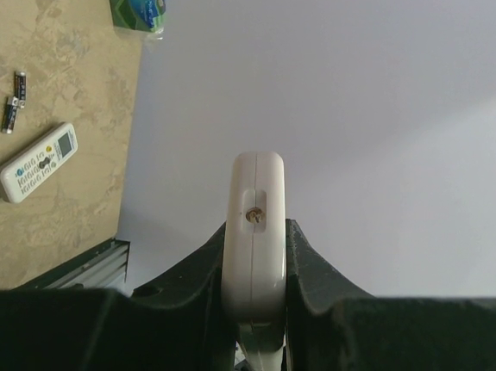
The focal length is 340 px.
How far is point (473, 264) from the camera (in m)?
0.77
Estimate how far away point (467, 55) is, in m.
0.76
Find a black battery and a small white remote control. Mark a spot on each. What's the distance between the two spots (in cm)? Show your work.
Black battery: at (10, 112), depth ≈ 38.2 cm
Small white remote control: at (21, 175), depth ≈ 39.3 cm
Gap across the image ≈ 7.3 cm
Depth gap = 39.3 - 38.2 = 1.1 cm
Total distance = sqrt(gap across the image^2 + depth gap^2) = sqrt(7.3^2 + 1.1^2) = 7.4 cm
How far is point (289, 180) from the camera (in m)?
0.77
